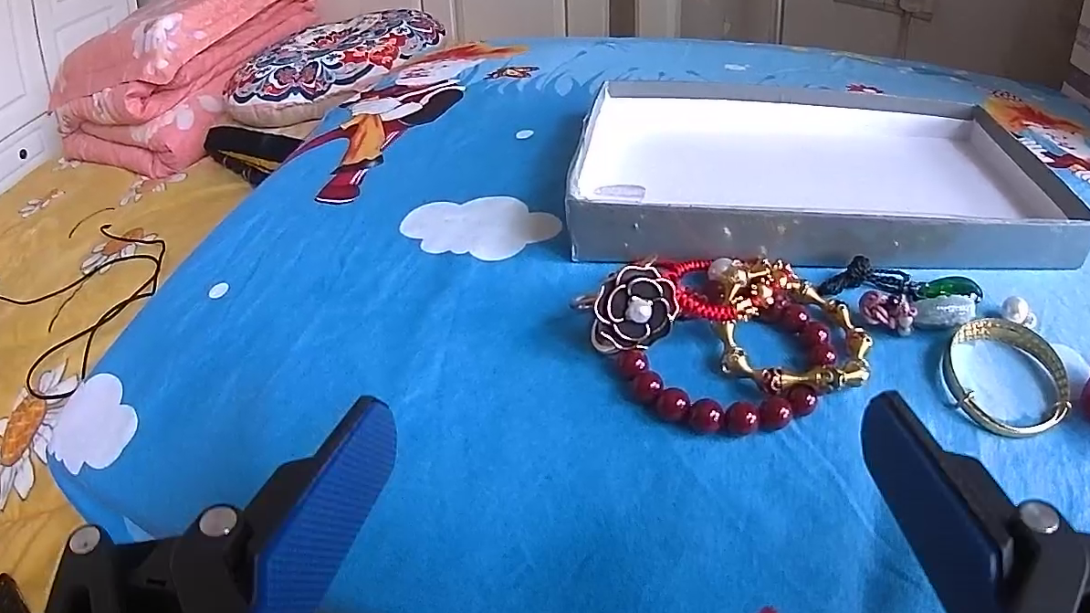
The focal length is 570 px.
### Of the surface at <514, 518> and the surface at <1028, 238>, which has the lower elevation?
surface at <514, 518>

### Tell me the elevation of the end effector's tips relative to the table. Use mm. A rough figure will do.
53

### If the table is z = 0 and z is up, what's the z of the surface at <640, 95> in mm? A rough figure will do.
21

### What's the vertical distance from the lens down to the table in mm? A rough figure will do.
156

